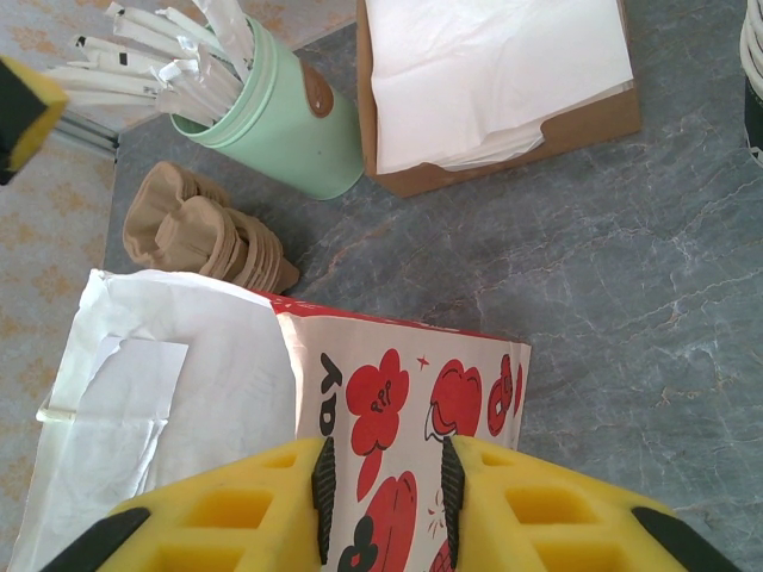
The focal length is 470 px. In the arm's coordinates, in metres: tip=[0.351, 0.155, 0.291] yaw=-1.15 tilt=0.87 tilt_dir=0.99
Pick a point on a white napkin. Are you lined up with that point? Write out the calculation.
White napkin: pixel (467, 70)
Where the gripper would land if lowered straight down: (605, 414)
Offset right in the picture ≈ -0.065 m
Offset up in the picture ≈ 0.266 m
Picture right, in the arm's axes = (cos(yaw), sin(yaw)) = (cos(-1.15), sin(-1.15)) = (0.408, -0.913)
Picture up, in the arm's axes = (-sin(yaw), cos(yaw)) = (0.913, 0.408)
Move = offset right × picture right + offset up × picture up = -0.065 × (0.408, -0.913) + 0.266 × (0.913, 0.408) = (0.216, 0.168) m
Goal = tip + move = (0.351, 0.155) + (0.216, 0.168) = (0.567, 0.323) m
Distance to move = √(0.216² + 0.168²) = 0.274 m
Lined up (within 0.02 m)? 0.274 ≥ 0.02, so no
